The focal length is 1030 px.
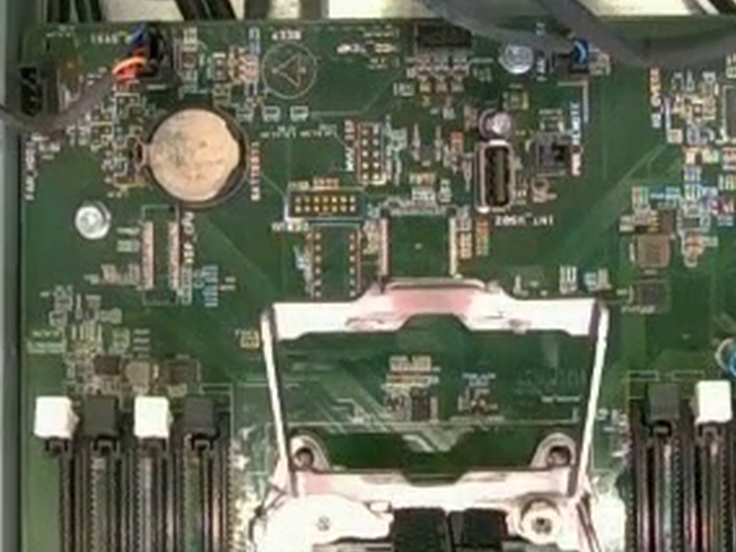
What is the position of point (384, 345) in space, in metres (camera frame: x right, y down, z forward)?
(0.004, 0.015, 0.229)

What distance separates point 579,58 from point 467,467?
0.304ft

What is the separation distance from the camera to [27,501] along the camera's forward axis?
0.763 ft

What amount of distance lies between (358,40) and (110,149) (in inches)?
2.37

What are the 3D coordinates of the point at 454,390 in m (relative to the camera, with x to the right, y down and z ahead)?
(0.019, 0.024, 0.229)

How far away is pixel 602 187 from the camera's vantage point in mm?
225

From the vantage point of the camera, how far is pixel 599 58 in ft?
0.732

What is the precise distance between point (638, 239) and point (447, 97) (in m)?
0.052

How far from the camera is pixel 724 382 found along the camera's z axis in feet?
0.687

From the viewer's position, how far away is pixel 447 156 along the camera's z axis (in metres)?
0.226

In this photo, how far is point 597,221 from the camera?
226 millimetres

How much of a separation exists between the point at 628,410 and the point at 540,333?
0.083 ft

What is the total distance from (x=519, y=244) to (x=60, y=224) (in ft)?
0.333

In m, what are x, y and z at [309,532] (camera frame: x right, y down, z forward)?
(-0.012, 0.054, 0.227)

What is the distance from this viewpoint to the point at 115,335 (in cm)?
23.0

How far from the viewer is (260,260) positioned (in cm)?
22.9

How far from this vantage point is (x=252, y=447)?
0.760ft

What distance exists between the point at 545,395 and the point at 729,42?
8.6 centimetres
